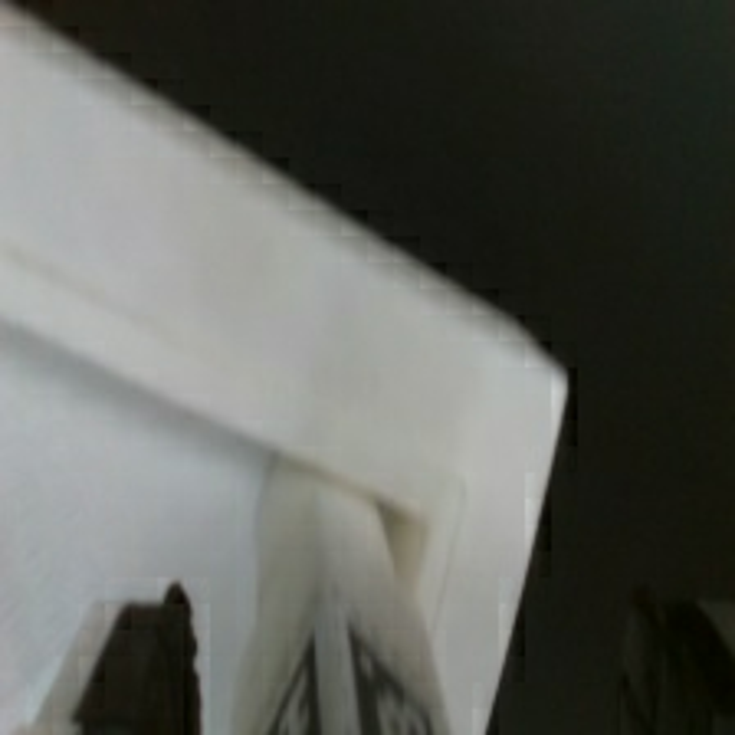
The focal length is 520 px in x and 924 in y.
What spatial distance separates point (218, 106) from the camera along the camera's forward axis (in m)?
0.12

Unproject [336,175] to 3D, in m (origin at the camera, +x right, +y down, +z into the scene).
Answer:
(-0.009, -0.027, 0.132)

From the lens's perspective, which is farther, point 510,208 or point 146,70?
point 510,208

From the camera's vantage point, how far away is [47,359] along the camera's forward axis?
0.363 feet

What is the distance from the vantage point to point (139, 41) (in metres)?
0.12

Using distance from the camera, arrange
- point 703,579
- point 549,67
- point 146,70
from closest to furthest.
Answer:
point 146,70 < point 549,67 < point 703,579

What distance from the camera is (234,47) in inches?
4.81

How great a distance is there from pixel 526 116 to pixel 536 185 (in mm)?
11

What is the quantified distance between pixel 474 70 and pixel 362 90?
0.03m

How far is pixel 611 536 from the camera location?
17.1cm

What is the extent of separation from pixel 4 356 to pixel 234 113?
60 millimetres

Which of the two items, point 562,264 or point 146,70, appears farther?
point 562,264

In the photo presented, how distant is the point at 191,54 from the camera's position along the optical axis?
120mm

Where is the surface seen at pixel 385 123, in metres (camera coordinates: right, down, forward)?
(0.003, -0.035, 0.133)

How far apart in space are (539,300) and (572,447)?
0.101 feet

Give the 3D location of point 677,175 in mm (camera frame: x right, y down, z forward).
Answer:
(90, -31, 154)

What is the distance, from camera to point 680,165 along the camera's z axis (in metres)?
0.15

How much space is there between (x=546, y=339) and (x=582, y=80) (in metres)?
0.04

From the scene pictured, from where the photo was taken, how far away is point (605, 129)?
0.481 feet

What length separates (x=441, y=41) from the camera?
0.437 feet

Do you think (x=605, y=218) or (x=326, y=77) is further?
(x=605, y=218)

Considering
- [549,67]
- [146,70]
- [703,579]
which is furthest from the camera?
[703,579]
